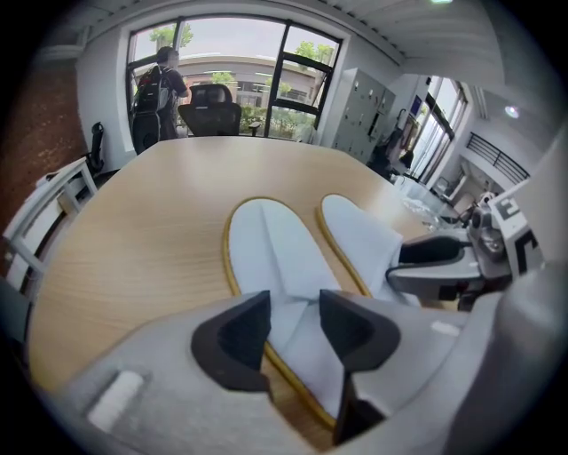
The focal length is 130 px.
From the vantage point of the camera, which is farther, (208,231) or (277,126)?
(277,126)

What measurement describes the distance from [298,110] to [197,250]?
2691 mm

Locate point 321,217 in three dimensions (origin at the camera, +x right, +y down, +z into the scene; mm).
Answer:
(47, -11, 194)

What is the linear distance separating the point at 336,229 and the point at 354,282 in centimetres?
7.5

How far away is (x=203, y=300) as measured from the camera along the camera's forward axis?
0.303ft

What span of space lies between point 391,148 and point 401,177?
3.466 feet

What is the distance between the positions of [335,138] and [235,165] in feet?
6.62

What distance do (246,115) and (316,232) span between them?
2636mm

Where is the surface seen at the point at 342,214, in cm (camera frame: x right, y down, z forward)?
(8.3, -1.6, 20.5)

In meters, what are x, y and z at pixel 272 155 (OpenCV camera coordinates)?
(-0.057, -0.221, 0.391)

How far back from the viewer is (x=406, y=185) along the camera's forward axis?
9.417 feet

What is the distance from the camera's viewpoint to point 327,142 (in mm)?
1898

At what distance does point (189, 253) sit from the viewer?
11.7 centimetres

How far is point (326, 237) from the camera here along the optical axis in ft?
0.56

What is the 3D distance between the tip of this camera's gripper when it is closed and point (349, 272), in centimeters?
6.8

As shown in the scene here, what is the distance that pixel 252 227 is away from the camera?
13.9cm

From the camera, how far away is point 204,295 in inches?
3.71

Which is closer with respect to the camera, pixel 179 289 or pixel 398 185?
pixel 179 289

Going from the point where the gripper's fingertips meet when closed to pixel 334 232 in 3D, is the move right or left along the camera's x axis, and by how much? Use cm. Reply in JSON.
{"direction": "right", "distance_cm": 5.3}

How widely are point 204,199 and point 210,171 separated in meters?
0.11

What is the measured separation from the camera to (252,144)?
0.46 m

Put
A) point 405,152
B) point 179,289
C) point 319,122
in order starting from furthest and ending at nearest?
1. point 405,152
2. point 319,122
3. point 179,289

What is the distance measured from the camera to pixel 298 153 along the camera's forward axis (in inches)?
18.38

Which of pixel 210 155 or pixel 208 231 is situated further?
pixel 210 155

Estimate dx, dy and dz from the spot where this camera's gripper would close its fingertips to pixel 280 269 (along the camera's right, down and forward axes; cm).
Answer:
(-1.7, -1.2, 0.9)

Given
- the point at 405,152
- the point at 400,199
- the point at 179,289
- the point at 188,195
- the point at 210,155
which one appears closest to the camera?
the point at 179,289

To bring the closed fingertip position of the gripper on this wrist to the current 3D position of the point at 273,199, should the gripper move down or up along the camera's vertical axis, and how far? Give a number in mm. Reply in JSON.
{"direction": "up", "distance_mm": 93}
